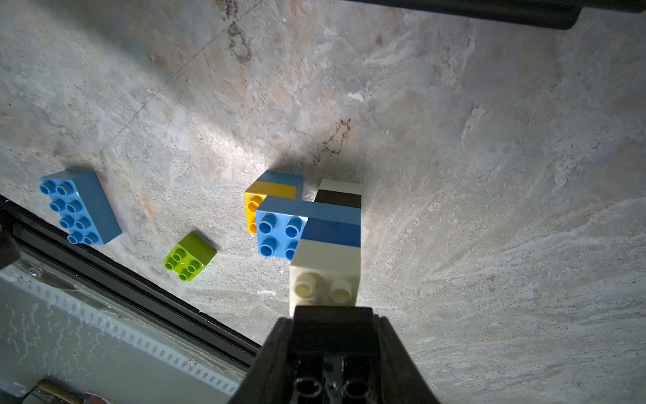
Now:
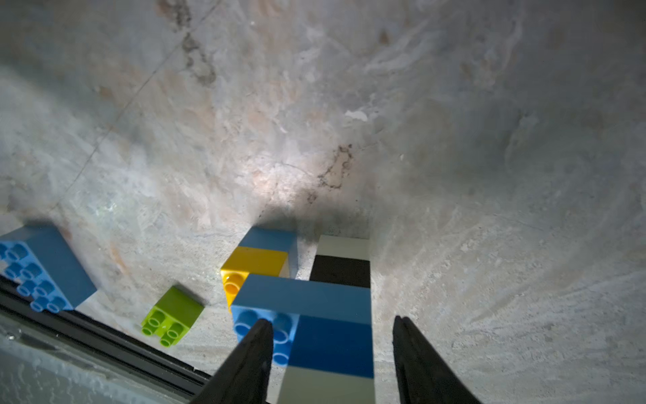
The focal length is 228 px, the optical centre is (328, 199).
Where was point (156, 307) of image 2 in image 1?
[179, 245]
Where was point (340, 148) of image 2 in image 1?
[341, 122]
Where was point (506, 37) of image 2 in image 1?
[463, 49]
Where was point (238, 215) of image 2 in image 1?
[255, 171]
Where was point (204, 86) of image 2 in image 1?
[241, 63]
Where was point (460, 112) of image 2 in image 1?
[431, 100]
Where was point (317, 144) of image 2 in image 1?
[324, 116]
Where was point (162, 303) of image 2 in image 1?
[182, 244]
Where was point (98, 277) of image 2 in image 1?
[125, 221]
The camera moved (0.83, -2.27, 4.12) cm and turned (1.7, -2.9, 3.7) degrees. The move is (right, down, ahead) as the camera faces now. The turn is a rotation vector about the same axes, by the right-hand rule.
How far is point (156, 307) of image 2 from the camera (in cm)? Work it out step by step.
Same point in image 1: (179, 245)
Lens distortion: small, but non-square pixels can throw off triangulation
Depth by eye ≈ 17.7 cm
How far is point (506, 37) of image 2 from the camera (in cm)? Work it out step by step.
Same point in image 1: (463, 49)
Lens distortion: small, but non-square pixels can throw off triangulation
Depth by eye ≈ 10.0 cm
